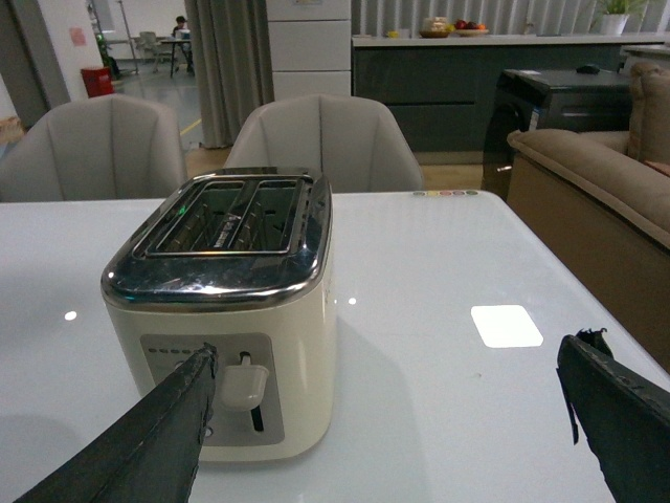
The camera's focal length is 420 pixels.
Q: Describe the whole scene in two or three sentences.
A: A cream toaster with a shiny top stands on a glossy white table, with dark gripper fingers reaching in from the lower corners. Two grey chairs are on the far side of the table, and part of a brown sofa is on the right. Behind them are a dark counter with fruit on it, white cabinets, grey curtains and a person seated in the distance.
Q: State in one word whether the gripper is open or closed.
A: Open
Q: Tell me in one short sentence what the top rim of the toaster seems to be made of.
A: It seems to be made of polished, chrome-like metal.
Q: Which lies at a shorter distance from the camera: the toaster at (225, 315) or the spot at (48, 429)?
A: The toaster at (225, 315)
Q: Give an estimate of the distance between the toaster at (225, 315) and the spot at (482, 421). Answer in cm.
A: 27.7 cm
